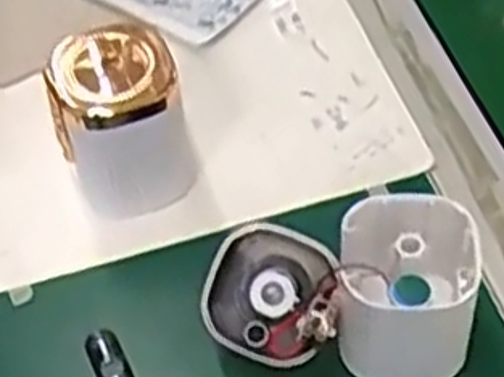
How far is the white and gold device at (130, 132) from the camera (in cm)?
49.7
